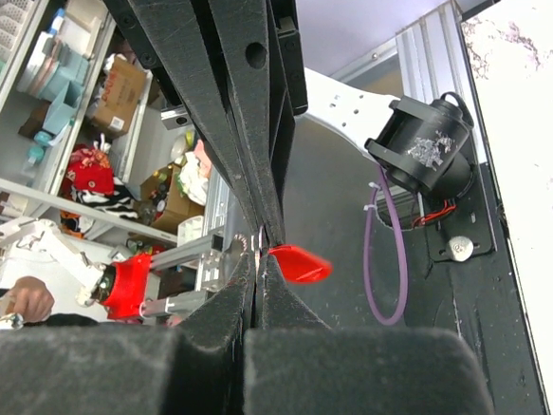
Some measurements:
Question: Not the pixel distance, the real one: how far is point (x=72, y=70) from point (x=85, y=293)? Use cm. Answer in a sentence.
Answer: As the crow flies, point (x=72, y=70) to point (x=85, y=293) is 148.1 centimeters.

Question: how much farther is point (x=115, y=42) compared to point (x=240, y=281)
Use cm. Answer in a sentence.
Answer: The range offset of point (x=115, y=42) beyond point (x=240, y=281) is 220.7 centimeters.

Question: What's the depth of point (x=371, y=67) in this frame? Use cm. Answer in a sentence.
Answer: From the lens, point (x=371, y=67) is about 63.4 centimeters away.

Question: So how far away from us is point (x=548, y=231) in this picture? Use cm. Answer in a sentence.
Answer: In camera coordinates, point (x=548, y=231) has a depth of 37.1 centimeters.

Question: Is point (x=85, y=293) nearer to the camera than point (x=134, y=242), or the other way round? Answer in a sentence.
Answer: Between point (x=85, y=293) and point (x=134, y=242), the nearer to the camera turns out to be point (x=85, y=293).

